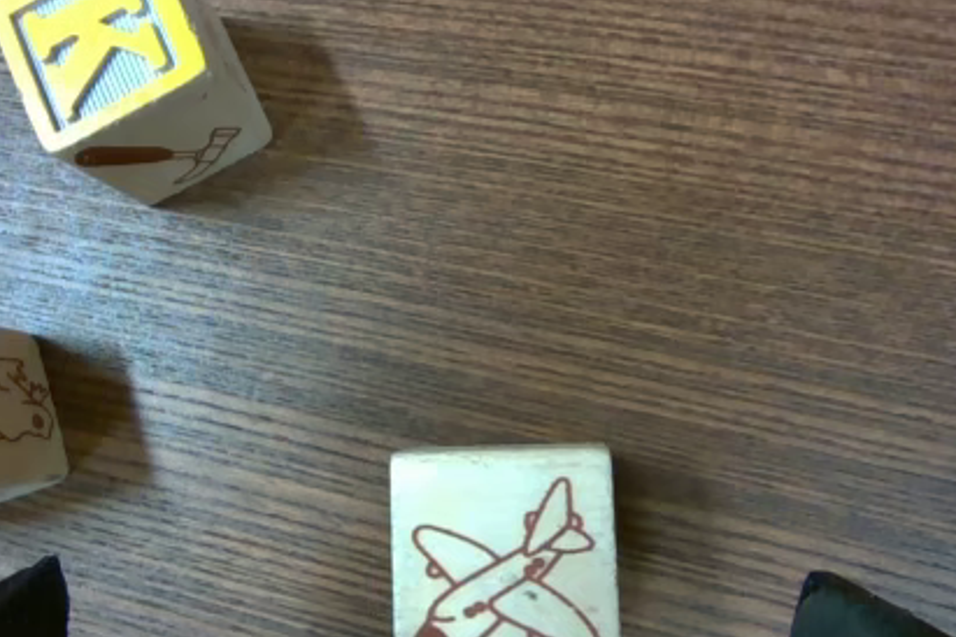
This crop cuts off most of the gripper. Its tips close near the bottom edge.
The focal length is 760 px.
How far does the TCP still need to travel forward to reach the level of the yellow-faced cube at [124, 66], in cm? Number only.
5.0
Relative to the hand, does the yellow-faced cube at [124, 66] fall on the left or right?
left
